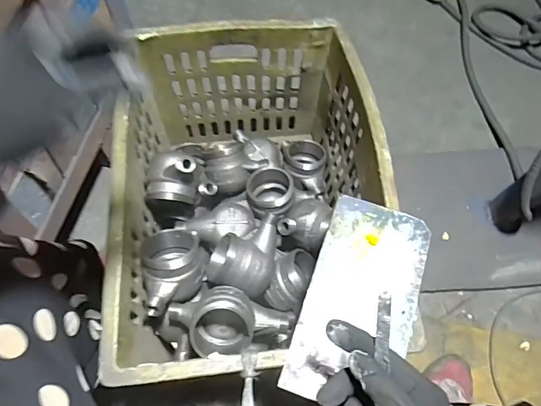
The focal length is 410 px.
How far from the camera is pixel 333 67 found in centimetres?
71.0

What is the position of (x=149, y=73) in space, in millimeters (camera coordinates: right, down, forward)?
(-211, -225, 718)

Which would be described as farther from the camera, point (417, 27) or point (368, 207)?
point (417, 27)

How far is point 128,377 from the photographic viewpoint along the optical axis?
447mm

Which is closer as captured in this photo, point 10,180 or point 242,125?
point 10,180

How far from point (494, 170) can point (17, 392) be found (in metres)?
0.901

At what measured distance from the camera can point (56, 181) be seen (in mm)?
737

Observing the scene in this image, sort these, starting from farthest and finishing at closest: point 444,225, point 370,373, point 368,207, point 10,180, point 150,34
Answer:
point 444,225
point 150,34
point 10,180
point 368,207
point 370,373

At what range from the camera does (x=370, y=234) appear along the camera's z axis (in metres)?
0.508

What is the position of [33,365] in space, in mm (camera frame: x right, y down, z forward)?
(-199, 137, 347)

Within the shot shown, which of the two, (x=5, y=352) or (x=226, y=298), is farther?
(x=226, y=298)

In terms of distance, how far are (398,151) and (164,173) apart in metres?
0.553

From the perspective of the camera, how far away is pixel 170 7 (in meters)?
1.128

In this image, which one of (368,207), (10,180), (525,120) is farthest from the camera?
(525,120)

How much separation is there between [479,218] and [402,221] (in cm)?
41.7

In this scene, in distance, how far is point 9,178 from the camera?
1.913ft

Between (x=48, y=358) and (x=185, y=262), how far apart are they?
236 mm

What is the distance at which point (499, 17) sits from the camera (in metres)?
1.082

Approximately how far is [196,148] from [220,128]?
0.081m

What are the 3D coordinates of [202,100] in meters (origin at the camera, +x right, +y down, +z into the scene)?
(-0.137, -0.208, 0.838)

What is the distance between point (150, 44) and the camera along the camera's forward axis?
0.684m

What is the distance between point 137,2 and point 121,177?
2.749ft

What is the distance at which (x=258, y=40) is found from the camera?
0.688 metres
